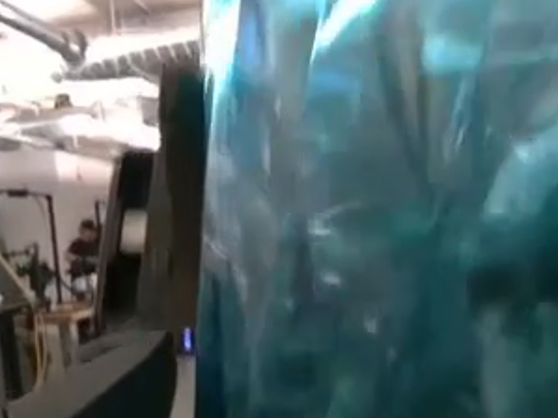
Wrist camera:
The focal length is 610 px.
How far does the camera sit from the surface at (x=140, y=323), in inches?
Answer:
6.7 in.
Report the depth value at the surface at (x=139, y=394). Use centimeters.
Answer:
9.0 cm.
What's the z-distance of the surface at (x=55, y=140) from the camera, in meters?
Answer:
5.851 m.
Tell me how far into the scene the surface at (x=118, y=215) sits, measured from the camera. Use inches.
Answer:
7.2 in.
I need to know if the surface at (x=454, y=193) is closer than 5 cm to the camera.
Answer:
No.
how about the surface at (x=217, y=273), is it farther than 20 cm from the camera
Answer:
No.
